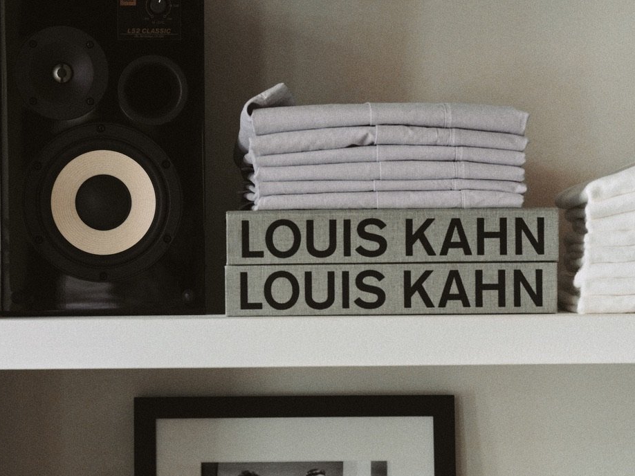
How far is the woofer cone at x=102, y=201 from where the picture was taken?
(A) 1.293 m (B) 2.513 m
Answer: (A) 1.293 m
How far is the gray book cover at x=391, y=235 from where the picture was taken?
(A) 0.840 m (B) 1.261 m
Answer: (B) 1.261 m
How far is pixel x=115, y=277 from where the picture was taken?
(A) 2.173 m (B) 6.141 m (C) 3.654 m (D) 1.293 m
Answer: (D) 1.293 m
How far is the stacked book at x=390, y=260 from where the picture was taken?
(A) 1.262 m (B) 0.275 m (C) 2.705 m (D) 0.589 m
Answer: (A) 1.262 m
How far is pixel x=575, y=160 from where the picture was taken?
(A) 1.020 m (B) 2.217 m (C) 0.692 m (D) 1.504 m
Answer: (D) 1.504 m
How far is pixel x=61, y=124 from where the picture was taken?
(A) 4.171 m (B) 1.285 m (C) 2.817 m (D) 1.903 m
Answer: (B) 1.285 m
